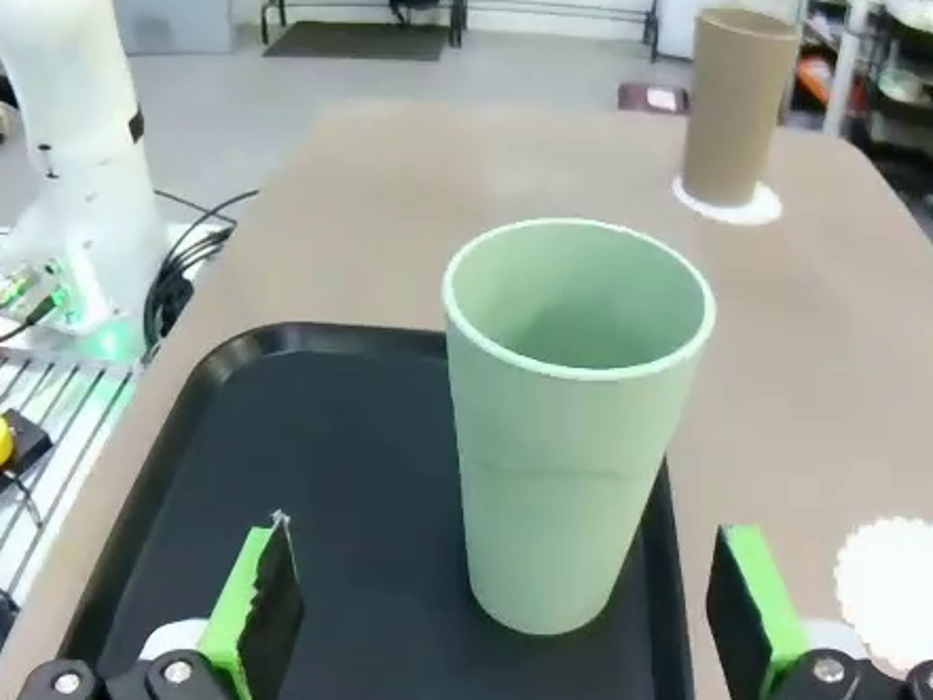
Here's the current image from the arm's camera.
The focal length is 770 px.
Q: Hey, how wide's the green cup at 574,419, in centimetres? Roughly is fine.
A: About 7 centimetres.
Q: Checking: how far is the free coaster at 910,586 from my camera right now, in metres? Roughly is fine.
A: About 0.33 metres.
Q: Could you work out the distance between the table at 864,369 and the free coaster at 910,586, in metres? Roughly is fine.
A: About 0.17 metres.
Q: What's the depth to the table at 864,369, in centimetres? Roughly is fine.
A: About 46 centimetres.
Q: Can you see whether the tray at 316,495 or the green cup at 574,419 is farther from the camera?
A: The tray.
